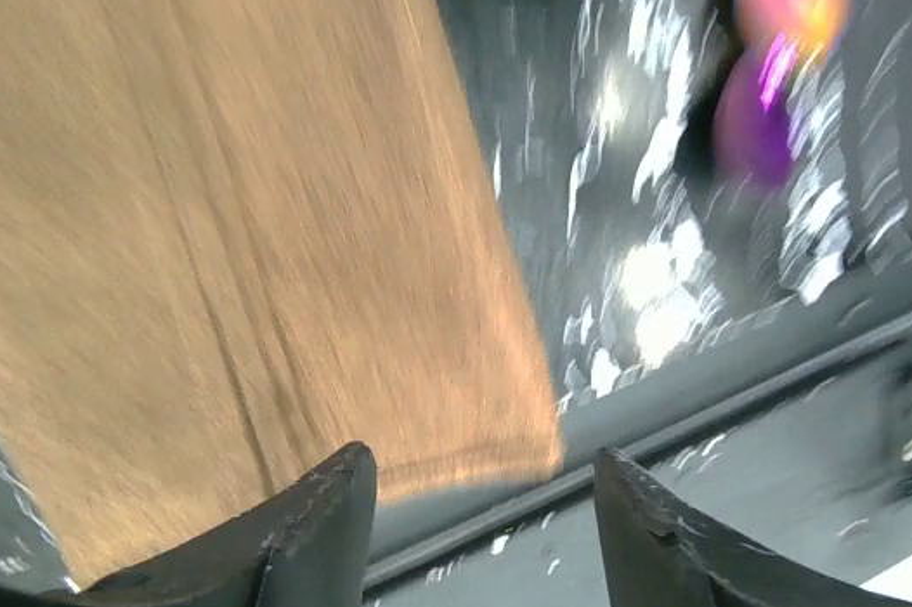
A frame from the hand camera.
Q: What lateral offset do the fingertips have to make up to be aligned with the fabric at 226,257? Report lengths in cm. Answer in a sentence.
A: For the fingers to line up with the fabric at 226,257, the hand should shift 7.7 cm to the left.
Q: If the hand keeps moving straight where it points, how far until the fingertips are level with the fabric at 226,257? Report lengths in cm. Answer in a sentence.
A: The fingertips would come level with the fabric at 226,257 after a forward move of 6.9 cm.
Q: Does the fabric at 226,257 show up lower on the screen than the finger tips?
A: No.
